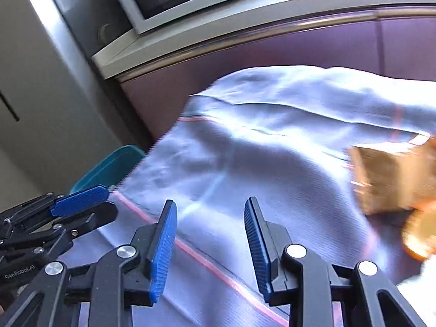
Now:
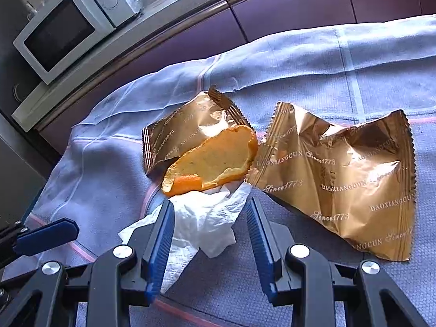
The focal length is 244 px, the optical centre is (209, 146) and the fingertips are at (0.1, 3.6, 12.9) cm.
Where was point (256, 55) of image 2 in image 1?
out of view
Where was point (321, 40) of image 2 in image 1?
out of view
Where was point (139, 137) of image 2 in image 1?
[338, 155]
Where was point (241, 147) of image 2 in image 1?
out of view
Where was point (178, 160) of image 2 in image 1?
[418, 212]
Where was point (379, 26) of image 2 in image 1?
out of view
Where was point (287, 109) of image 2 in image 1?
out of view
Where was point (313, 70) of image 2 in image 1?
out of view
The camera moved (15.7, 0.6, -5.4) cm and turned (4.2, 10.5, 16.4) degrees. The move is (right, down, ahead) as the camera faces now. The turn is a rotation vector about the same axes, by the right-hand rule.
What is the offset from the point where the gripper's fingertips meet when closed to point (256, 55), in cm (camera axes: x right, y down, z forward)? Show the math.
Match in image 1: out of view, so can't triangulate
Depth by eye ~ 26.3 cm
Right of the camera ~ 5.4 cm
Down from the camera ~ -10.5 cm
From the fingertips = (right, down, depth) - fingertips = (5.4, -10.5, 26.3) - (0.1, 3.6, 12.9) = (5.3, -14.1, 13.4) cm
Between the fingers? no
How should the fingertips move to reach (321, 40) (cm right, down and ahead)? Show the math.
Match in image 1: out of view, so can't triangulate
Depth by eye ~ 22.7 cm
Right of the camera ~ 12.2 cm
Down from the camera ~ -11.5 cm
From the fingertips = (right, down, depth) - fingertips = (12.2, -11.5, 22.7) - (0.1, 3.6, 12.9) = (12.1, -15.1, 9.8) cm
Between the fingers? no
